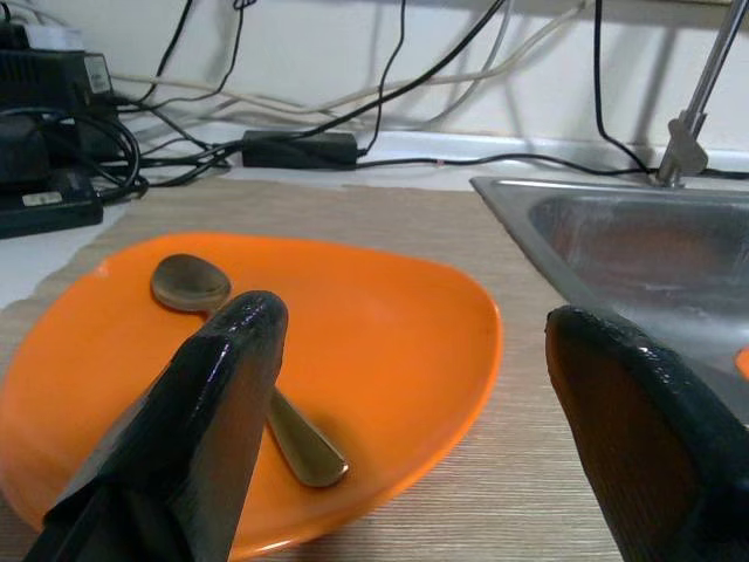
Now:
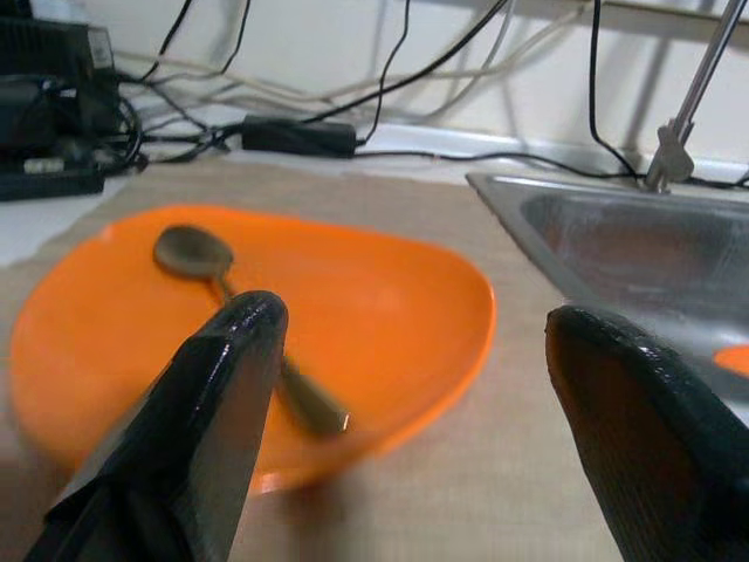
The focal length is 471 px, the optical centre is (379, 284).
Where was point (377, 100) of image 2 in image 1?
[377, 108]
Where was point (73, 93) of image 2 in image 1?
[71, 121]
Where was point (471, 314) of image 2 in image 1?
[477, 337]
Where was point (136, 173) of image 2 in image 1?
[136, 199]
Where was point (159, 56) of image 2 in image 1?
[156, 78]
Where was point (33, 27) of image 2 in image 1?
[29, 58]
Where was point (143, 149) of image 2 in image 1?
[142, 173]
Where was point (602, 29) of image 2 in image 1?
[604, 23]
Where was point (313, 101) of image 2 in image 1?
[312, 113]
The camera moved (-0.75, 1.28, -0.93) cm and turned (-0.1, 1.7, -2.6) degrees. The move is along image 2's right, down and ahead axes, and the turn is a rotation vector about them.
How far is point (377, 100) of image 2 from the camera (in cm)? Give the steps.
In image 1: (377, 108)
Lens distortion: small
Without the rotation = (377, 108) rotated by (0.1, -1.7, 2.6) degrees = (371, 107)
Shift in y = 107 − 100 = 7 px, too small to triangulate
Estimated depth ≈ 57.6 cm
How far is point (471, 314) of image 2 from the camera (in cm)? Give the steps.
In image 1: (477, 337)
Lens distortion: small
Without the rotation = (477, 337) rotated by (0.1, -1.7, 2.6) degrees = (460, 340)
Shift in y = 340 − 314 = 26 px
Pixels from centre = 340 − 284 = 56 px
Depth = (focal length × move down − pixels from centre × move ahead) ÷ shift = (471 × 1.28 − 56 × (-0.93)) ÷ 26 = (602.88 − (-52.08)) ÷ 26 = 654.96 ÷ 26 = 25.2 cm
